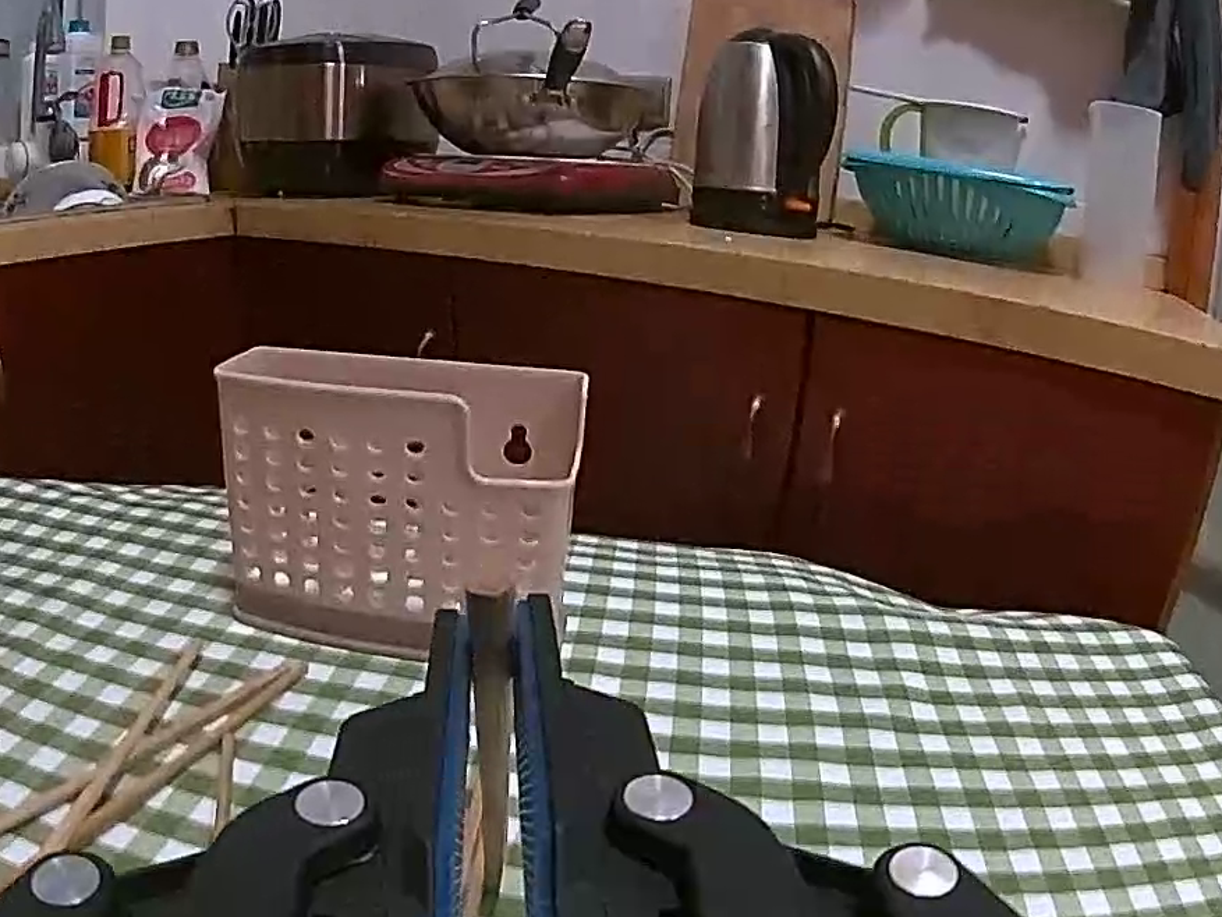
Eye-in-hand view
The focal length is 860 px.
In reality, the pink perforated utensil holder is 18.0 cm wide.
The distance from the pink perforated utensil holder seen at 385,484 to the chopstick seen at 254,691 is 12.3 cm.
